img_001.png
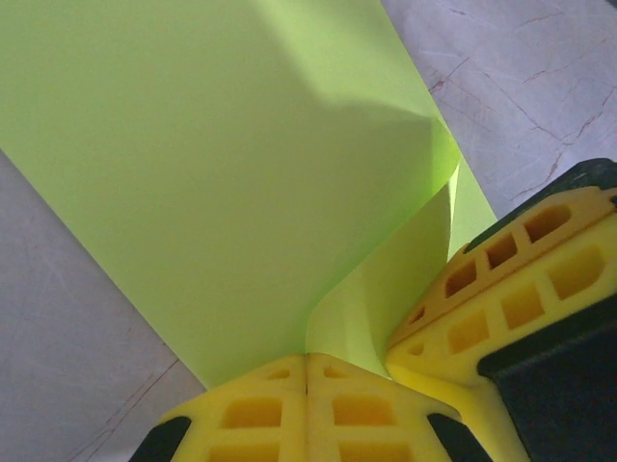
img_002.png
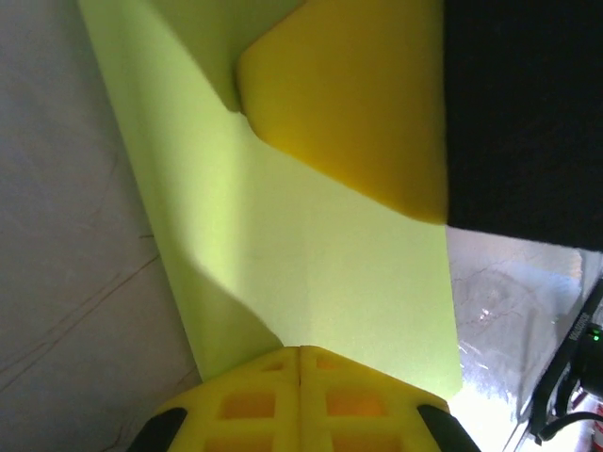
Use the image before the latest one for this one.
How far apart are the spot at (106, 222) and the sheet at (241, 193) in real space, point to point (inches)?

I get 1.2 inches.

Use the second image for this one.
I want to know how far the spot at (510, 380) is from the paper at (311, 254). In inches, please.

About 9.0 inches apart.

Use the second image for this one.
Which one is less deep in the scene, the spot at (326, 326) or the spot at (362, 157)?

The spot at (362, 157), I think.

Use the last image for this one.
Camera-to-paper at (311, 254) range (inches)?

Roughly 3.6 inches.

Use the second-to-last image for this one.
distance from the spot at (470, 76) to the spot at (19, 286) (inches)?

Roughly 5.0 inches.

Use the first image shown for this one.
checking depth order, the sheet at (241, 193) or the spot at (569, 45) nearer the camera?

The sheet at (241, 193) sits closer.

